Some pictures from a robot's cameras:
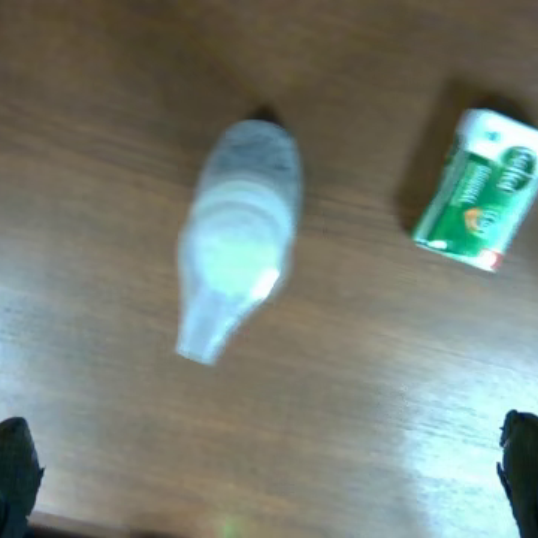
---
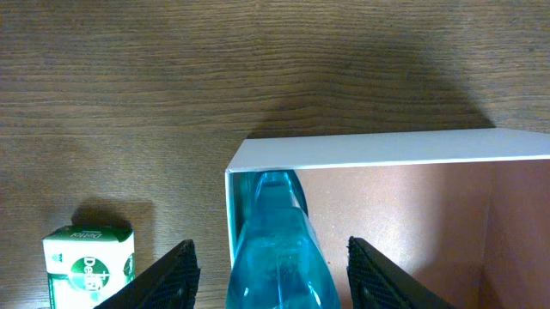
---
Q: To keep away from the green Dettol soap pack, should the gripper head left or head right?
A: right
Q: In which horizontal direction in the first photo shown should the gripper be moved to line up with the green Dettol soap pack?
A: right
